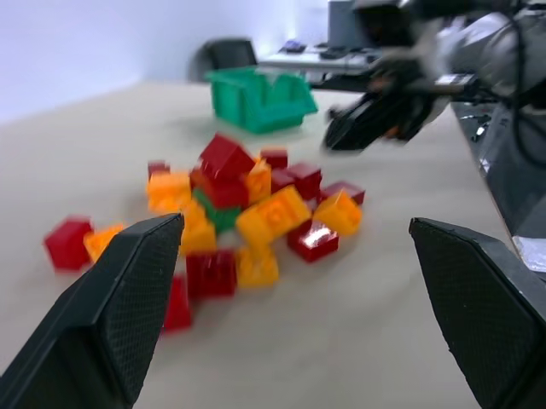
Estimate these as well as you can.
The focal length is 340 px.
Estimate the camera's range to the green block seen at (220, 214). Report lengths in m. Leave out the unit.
0.284
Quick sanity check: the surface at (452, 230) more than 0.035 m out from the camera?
Yes
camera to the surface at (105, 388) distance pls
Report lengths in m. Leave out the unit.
0.063
